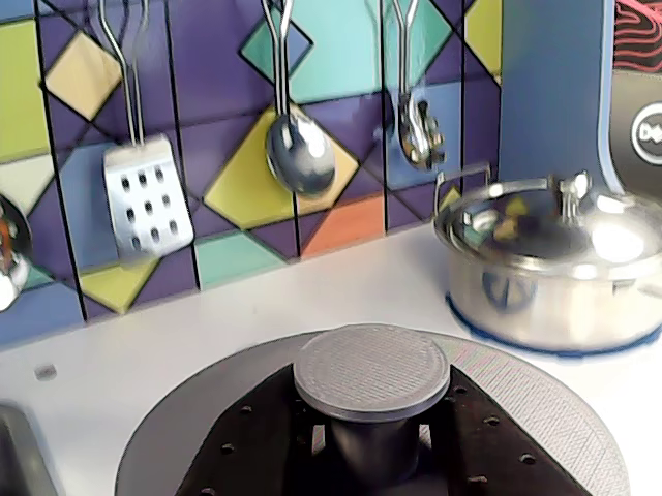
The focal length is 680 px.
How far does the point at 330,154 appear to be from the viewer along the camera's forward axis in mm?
308

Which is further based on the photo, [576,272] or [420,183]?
[420,183]

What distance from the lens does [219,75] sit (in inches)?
11.76

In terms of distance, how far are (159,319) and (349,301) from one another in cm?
8.5

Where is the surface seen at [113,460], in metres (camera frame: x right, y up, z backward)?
(-0.076, -0.067, -0.205)

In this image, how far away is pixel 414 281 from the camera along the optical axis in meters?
0.326

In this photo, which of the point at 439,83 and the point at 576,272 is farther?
the point at 439,83

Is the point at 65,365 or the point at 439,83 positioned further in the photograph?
the point at 439,83

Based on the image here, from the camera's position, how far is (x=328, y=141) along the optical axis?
311 millimetres

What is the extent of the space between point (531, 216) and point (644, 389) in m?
0.083

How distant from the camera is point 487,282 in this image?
0.257m

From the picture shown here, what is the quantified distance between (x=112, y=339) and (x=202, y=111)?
0.352 feet

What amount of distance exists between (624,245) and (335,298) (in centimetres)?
12.9

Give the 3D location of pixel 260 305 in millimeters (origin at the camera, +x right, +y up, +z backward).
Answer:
(-43, -27, -309)

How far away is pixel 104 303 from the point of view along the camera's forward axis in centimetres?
29.8

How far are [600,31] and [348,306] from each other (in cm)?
18.7

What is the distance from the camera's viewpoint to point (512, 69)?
1.255 feet

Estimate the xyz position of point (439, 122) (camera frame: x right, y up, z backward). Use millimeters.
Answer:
(46, 68, -372)

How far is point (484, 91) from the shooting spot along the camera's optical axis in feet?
1.268

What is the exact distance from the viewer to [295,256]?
35.3 cm

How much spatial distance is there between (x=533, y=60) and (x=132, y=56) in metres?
0.215
